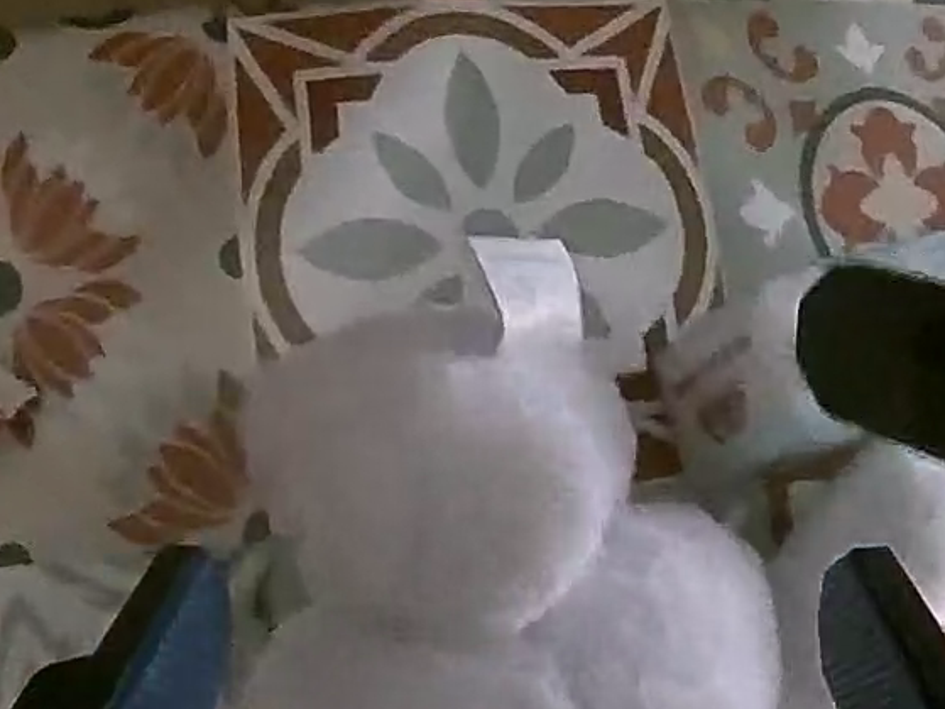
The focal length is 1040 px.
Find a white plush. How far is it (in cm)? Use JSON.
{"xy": [436, 478], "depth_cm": 12.0}
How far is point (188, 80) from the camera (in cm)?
19.0
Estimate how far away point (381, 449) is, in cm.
12.3
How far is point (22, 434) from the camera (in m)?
0.17
